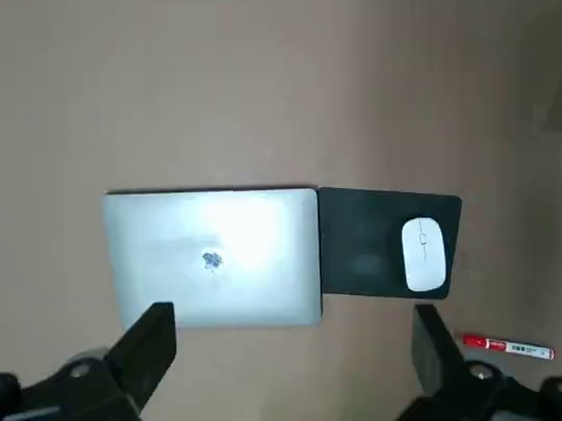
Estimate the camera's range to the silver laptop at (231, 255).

58.2 cm.

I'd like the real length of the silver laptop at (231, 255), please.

30.2 cm.

